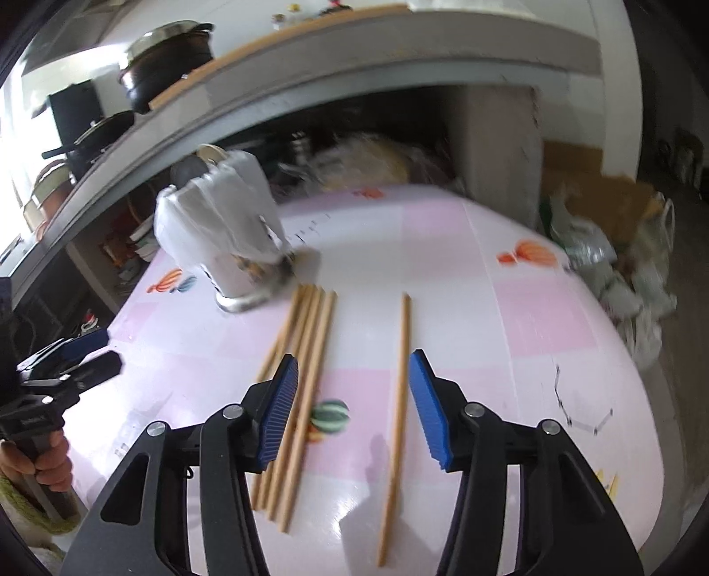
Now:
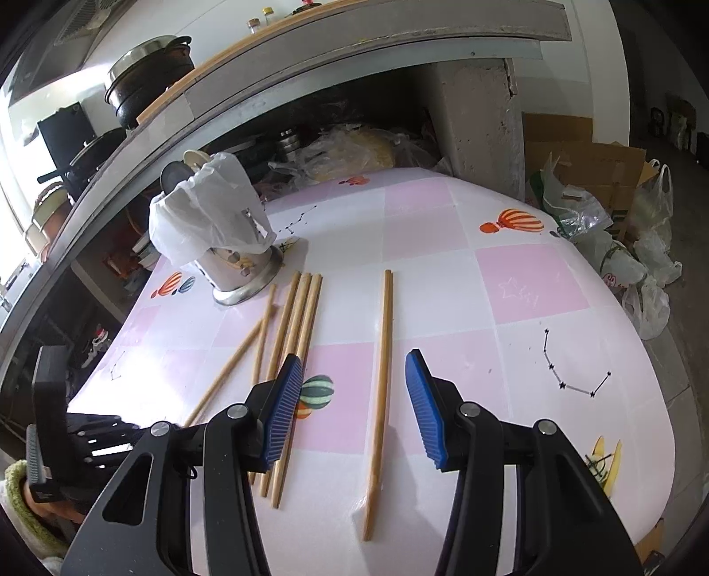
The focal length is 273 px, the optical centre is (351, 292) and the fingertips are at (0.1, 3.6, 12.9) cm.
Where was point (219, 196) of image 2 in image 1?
[235, 199]
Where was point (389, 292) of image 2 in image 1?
[407, 319]
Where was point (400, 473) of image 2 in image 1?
[417, 504]
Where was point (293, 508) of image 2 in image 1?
[304, 534]
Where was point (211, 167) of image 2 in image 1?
[230, 167]
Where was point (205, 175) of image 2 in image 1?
[224, 175]
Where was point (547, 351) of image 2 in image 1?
[558, 388]
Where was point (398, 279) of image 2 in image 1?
[417, 305]
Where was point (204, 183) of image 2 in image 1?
[222, 184]
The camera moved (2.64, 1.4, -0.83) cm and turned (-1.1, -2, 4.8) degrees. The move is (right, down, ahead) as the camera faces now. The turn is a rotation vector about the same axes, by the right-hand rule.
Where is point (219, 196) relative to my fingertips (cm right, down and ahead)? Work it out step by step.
Same point in image 1: (235, 199)
Lens distortion: too large to triangulate
Depth: about 24.8 cm
Right of the camera: about -13.8 cm
Down from the camera: about -10.0 cm
Offset = (right, down, depth) - fingertips = (-13.8, -10.0, 24.8) - (0.1, 3.6, 12.9) = (-13.9, -13.6, 11.9) cm
If I closed now, would that point be between the fingertips? no
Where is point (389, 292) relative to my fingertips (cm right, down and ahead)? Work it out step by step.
Same point in image 1: (407, 319)
Lens distortion: small
With the camera's turn undone = (407, 319) rotated by (1.1, 2, -4.8) degrees = (419, 309)
Disparity in x = 419 - 389 = 30 px
Pixels from centre = 419 - 351 = 68 px
Depth = (focal length * move right - pixels from centre * move ahead) / disparity = (273 * 2.64 - 68 * (-0.83)) / 30 = (720.72 - (-56.44)) / 30 = 777.16 / 30 = 25.9 cm
Right of the camera = (x - centre x) * depth / focal length = (389 - 351) * 25.9 / 273 = 3.6 cm
Down from the camera = (y - centre y) * depth / focal length = (292 - 292) * 25.9 / 273 = 0.0 cm
Offset = (right, down, depth) - fingertips = (3.6, 0.0, 25.9) - (0.1, 3.6, 12.9) = (3.5, -3.6, 13.0) cm
If I closed now, would that point be between the fingertips? no
